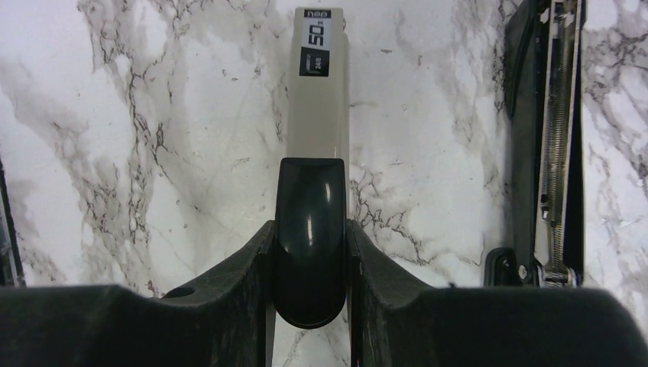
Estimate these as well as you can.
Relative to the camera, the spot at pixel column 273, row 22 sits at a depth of 19.6 centimeters.
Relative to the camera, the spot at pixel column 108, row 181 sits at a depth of 19.5 centimeters.
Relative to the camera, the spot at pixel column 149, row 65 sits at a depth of 20.0 centimeters.
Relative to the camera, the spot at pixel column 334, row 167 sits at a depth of 13.1 centimeters.
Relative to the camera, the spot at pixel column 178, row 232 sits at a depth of 18.8 centimeters.
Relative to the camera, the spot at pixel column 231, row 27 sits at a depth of 19.8 centimeters.
